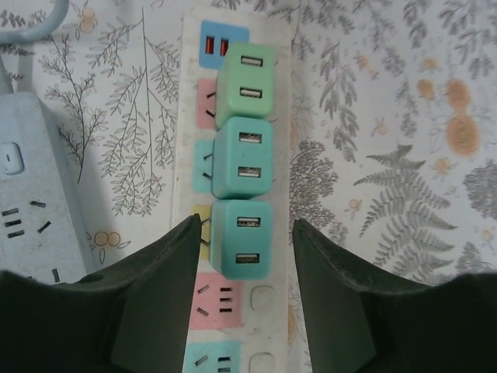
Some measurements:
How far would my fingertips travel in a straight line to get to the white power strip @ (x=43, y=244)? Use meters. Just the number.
0.118

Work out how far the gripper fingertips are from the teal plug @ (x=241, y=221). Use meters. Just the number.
0.005

